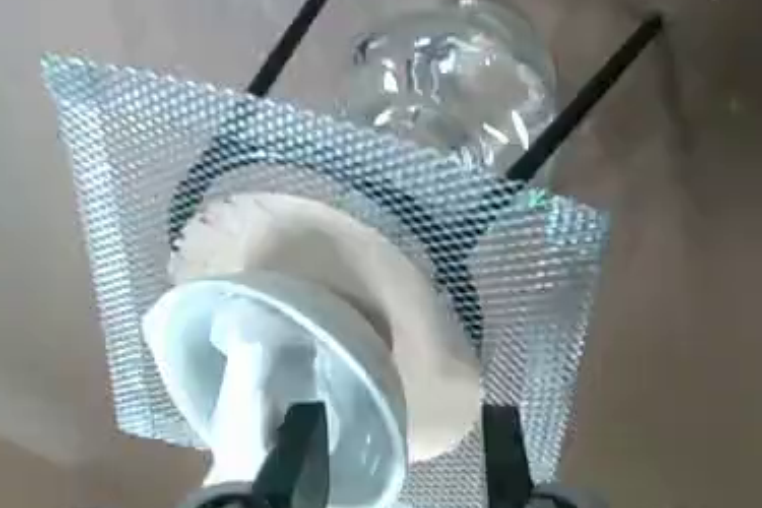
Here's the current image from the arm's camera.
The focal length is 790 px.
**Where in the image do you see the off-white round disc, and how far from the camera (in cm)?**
x=429, y=358, 16cm

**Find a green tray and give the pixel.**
This photo doesn't show any green tray.

